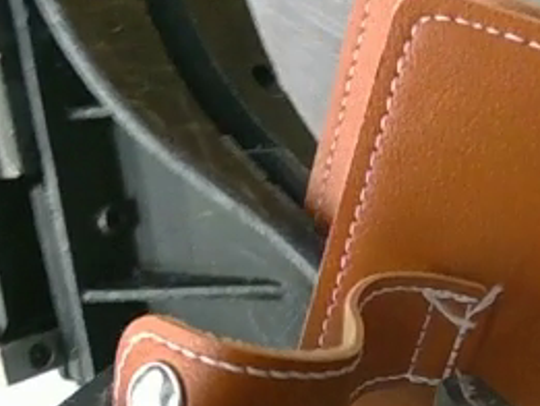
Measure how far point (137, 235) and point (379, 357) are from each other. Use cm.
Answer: 7.4 centimetres
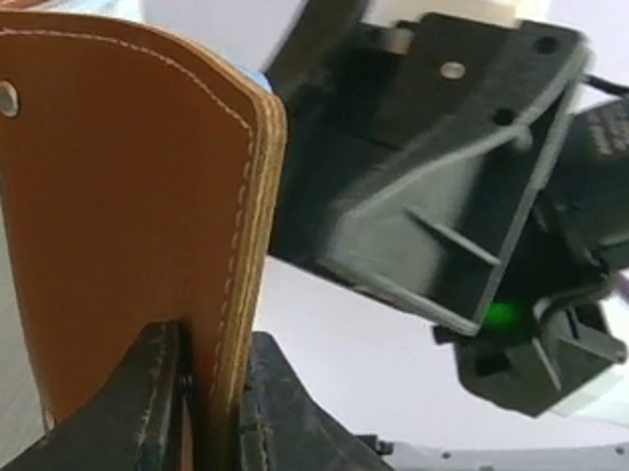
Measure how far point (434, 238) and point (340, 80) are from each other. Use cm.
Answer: 7.7 centimetres
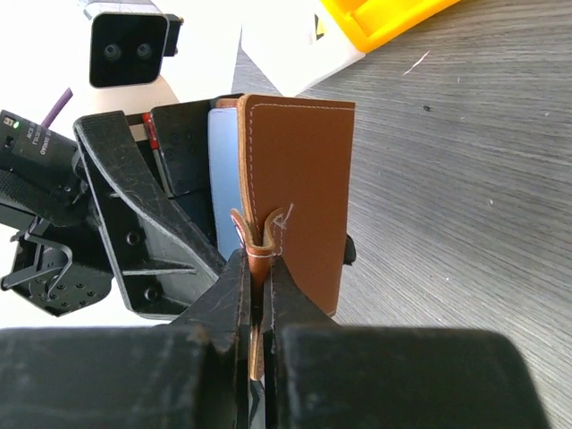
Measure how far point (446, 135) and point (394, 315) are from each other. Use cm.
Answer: 12.7 centimetres
